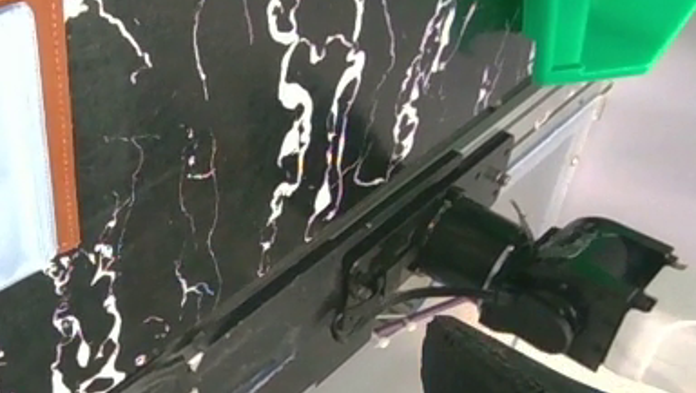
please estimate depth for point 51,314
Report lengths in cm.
29.5 cm.
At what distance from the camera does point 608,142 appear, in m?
0.810 m.
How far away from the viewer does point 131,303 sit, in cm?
33.6 cm.
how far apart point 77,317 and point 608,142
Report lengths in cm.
62.1 cm.
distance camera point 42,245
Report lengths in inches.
10.1 in.
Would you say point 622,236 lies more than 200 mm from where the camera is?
Yes.
